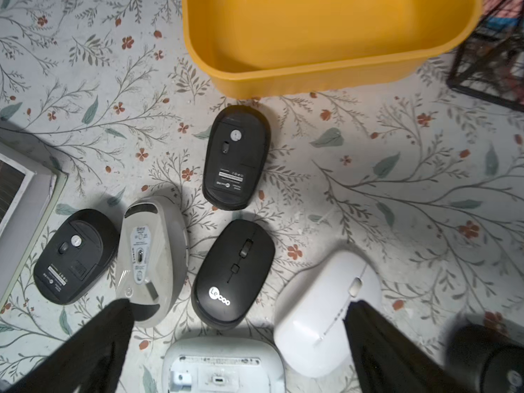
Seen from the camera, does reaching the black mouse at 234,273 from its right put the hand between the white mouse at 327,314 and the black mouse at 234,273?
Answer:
yes
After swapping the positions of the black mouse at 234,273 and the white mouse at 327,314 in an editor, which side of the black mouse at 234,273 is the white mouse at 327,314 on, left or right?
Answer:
left
